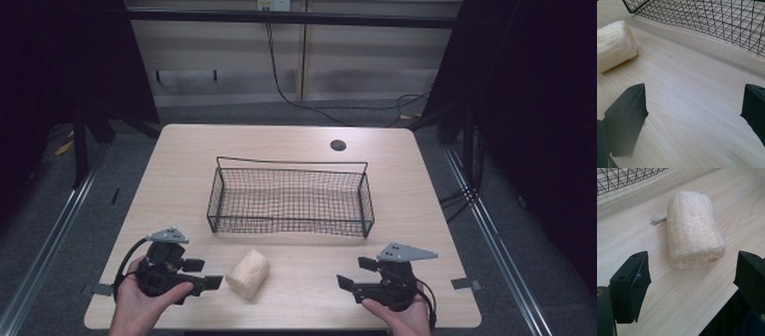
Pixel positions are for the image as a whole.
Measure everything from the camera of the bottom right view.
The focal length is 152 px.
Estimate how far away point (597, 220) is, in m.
0.180
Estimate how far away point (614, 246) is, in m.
0.177
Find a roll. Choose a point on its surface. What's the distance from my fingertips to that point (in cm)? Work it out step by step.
Where the fingertips would meet: pixel (691, 260), depth ≈ 11.2 cm
Roll: pixel (694, 230), depth ≈ 15.2 cm
Ahead = object depth − fingertip depth = 15.2 − 11.2 = 4.0 cm
Right of the fingertips ≈ 0.6 cm
Down from the fingertips ≈ -2.8 cm
Distance = √(ahead² + right² + down²) = √(4.0² + 0.6² + (-2.8)²) = 4.9 cm
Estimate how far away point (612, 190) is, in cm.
20.0
